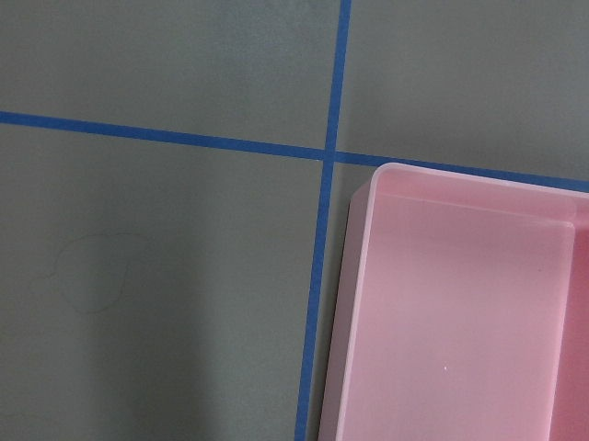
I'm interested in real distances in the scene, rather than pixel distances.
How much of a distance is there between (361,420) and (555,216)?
10.36 inches

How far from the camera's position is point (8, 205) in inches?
14.52

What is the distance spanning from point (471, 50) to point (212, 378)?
392 mm

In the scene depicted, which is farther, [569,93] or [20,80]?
[569,93]

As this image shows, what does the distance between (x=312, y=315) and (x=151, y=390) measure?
0.157m

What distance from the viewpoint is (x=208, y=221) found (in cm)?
38.4

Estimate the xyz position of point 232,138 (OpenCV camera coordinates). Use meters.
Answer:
(-0.057, -0.074, 0.386)

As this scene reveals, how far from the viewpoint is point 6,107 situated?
370 millimetres

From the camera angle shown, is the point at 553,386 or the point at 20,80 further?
the point at 553,386

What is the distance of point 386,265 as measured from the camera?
39.6 centimetres

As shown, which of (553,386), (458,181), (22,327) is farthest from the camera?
(553,386)

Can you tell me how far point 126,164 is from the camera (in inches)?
14.88

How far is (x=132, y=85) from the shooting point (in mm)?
379

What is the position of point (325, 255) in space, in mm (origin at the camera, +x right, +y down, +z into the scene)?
(27, 34, 392)

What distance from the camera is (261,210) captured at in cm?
38.8

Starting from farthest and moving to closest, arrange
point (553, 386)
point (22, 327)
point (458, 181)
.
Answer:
1. point (553, 386)
2. point (22, 327)
3. point (458, 181)

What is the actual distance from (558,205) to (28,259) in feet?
1.478

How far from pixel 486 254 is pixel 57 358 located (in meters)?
0.401

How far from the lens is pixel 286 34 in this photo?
392 millimetres

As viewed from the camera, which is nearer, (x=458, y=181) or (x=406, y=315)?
(x=458, y=181)

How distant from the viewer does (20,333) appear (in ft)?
1.210

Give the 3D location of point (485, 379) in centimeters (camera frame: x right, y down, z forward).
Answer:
(17.9, 15.2, 40.2)

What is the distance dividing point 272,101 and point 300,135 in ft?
0.131
